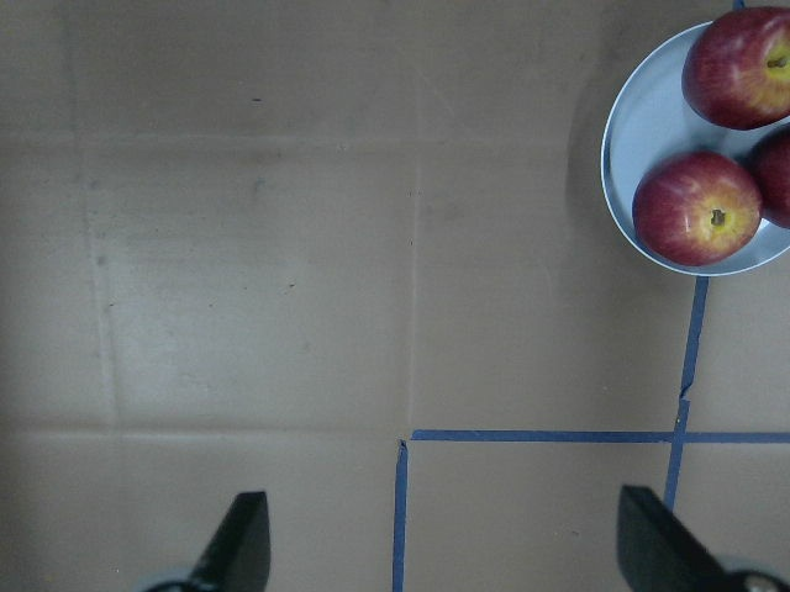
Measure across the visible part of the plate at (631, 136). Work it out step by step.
Physical span ≈ 11.1 cm
Edge pixels: (601, 149), (752, 149)
Span in the image = 752 − 601 = 151 px
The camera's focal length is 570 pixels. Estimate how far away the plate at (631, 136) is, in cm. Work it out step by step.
Distance = focal length × physical span / span in the image = 570 × 11.1 / 151 = 41.9 cm
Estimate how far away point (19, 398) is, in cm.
46.9
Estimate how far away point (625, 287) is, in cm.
45.8
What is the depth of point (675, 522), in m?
0.124
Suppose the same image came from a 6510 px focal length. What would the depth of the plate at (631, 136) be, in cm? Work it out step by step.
Distance = focal length × physical span / span in the image = 6510 × 11.1 / 151 = 478.5 cm
